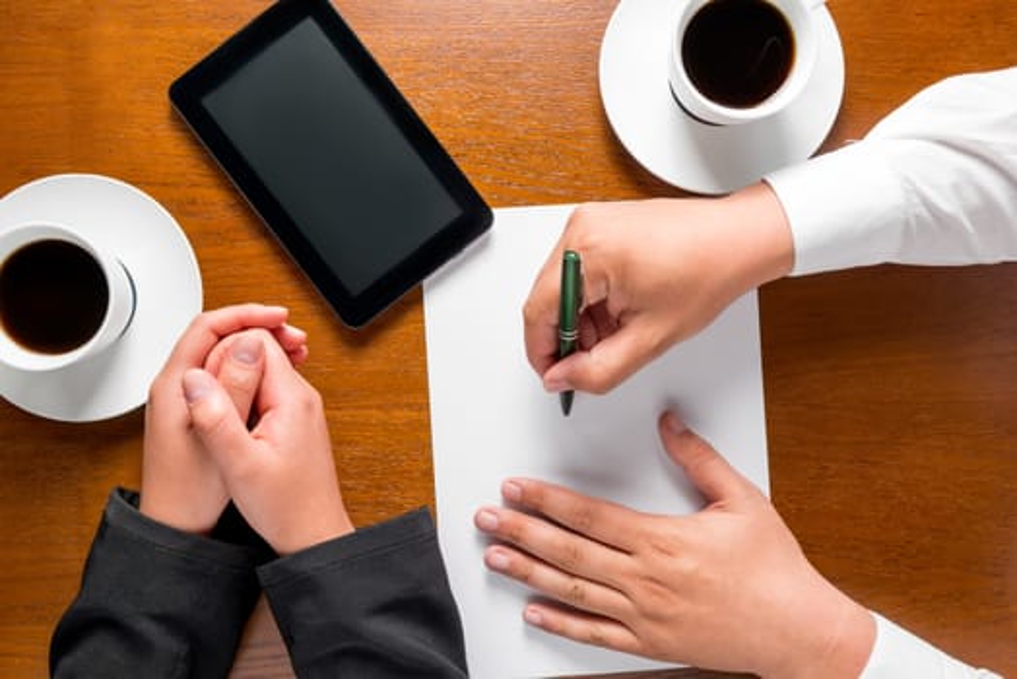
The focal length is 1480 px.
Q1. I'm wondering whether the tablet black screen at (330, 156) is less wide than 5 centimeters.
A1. no

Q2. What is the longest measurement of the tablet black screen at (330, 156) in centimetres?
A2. 15.7 centimeters

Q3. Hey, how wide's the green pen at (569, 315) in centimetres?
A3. 1.1 centimeters

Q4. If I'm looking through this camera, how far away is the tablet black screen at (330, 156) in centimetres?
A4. 94.6 centimeters

